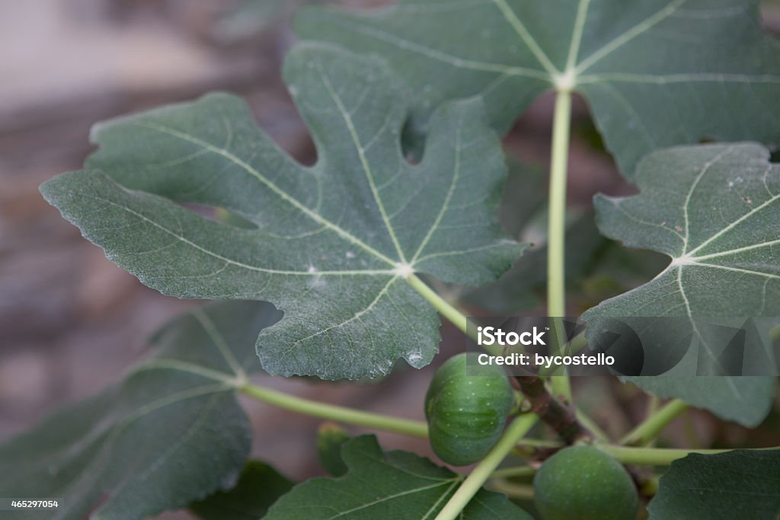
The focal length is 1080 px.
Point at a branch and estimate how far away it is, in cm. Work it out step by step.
Location: (552, 410)
Endpoints: (516, 376), (591, 440)
Apparent size = √((591 - 516)² + (440 - 376)²) = 99 px
Physical size ≈ 3.2 cm
Depth = focal length · physical size / apparent size = 1080 · 3.2 / 99 = 34.9 cm
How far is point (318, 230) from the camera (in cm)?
36.4
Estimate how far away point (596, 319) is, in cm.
30.4
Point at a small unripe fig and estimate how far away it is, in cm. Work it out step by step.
Location: (466, 410)
Endpoints: (454, 464), (480, 366)
Apparent size = √((480 - 454)² + (464 - 366)²) = 101 px
Physical size ≈ 3.1 cm
Depth = focal length · physical size / apparent size = 1080 · 3.1 / 101 = 33.1 cm
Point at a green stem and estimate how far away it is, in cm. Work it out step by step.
Location: (558, 225)
Endpoints: (556, 396), (561, 90)
Apparent size = √((561 - 556)² + (396 - 90)²) = 306 px
Physical size ≈ 10.9 cm
Depth = focal length · physical size / apparent size = 1080 · 10.9 / 306 = 38.5 cm
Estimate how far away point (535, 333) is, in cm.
33.1
